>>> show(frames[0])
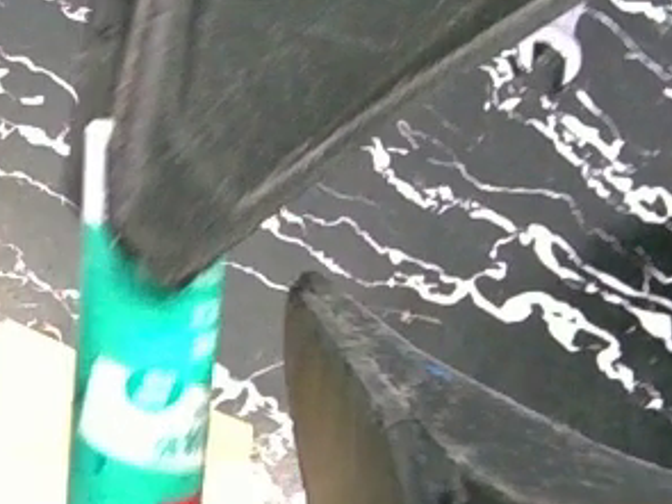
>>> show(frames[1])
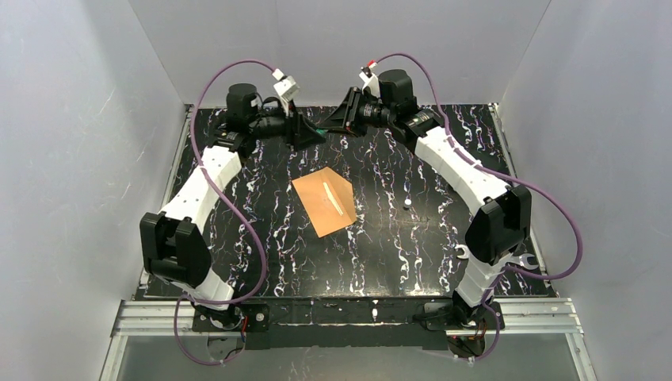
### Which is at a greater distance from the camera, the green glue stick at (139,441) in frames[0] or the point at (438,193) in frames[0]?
The point at (438,193) in frames[0] is farther.

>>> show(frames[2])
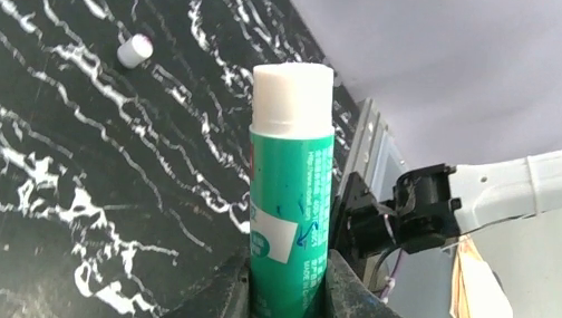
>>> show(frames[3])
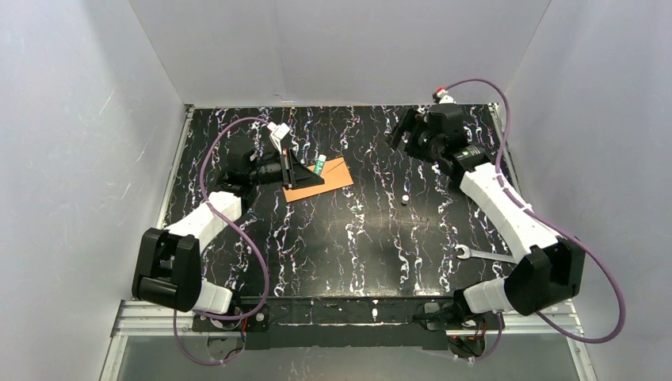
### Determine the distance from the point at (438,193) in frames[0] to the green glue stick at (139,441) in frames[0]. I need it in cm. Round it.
It comes to 44 cm.

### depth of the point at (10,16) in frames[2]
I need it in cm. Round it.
About 35 cm from the camera.

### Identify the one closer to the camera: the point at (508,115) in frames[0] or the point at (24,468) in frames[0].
The closer one is the point at (24,468) in frames[0].

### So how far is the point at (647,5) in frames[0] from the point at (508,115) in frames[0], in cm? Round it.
Best guess: 16 cm.

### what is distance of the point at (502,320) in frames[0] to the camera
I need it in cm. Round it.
About 54 cm from the camera.

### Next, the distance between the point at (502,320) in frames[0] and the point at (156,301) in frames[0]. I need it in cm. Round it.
approx 43 cm

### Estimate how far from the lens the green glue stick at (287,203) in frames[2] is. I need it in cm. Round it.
The camera is 11 cm from the green glue stick at (287,203) in frames[2].

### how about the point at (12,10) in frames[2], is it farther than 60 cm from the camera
nope

